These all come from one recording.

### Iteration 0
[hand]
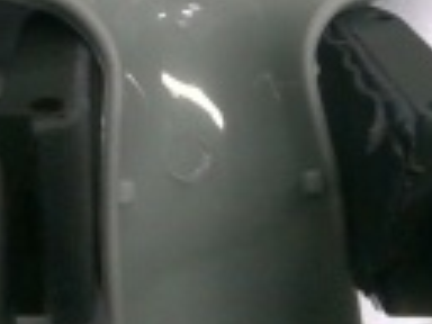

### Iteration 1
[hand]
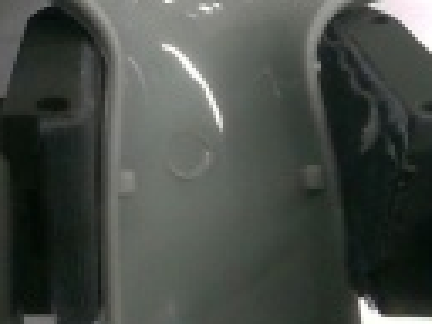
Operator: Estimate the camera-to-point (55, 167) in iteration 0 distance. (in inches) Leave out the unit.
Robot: 2.9
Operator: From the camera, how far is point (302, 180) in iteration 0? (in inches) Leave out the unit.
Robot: 3.7

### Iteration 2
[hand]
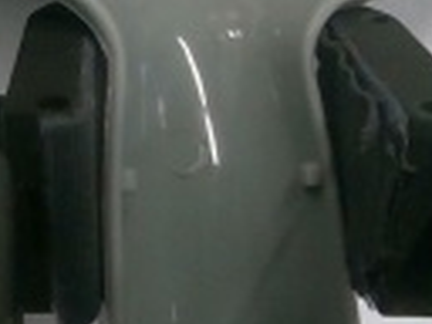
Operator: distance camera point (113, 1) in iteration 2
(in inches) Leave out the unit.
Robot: 3.8
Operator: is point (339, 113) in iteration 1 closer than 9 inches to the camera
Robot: Yep
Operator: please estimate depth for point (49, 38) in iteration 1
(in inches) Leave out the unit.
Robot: 3.7
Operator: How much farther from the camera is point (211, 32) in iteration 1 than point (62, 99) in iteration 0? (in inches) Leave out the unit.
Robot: 0.9
